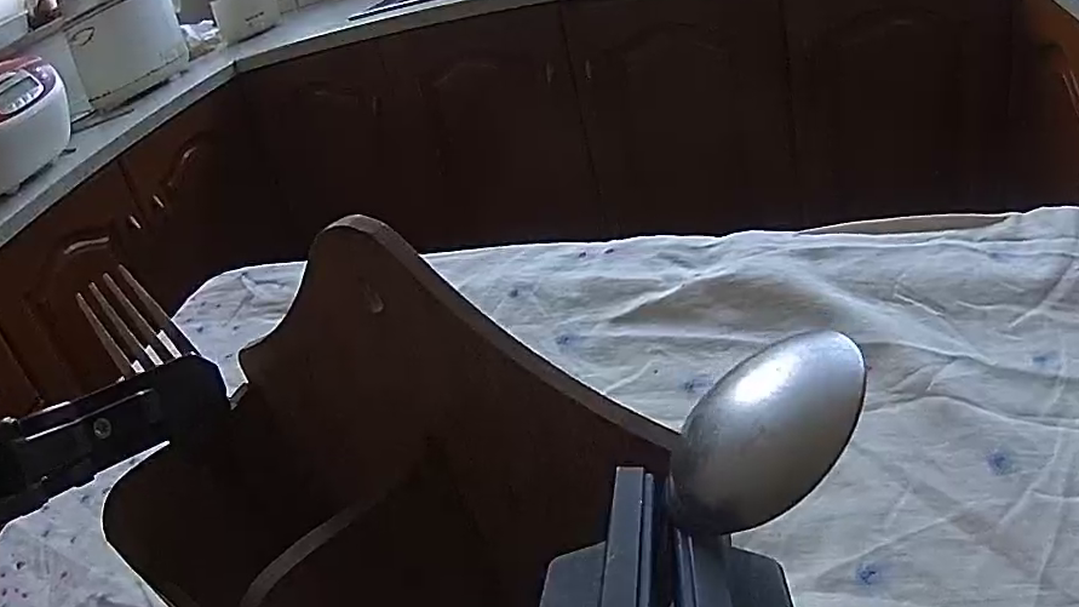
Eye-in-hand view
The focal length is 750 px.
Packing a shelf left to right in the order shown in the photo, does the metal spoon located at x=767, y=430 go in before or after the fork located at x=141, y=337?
After
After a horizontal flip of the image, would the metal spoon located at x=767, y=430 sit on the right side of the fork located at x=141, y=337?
No
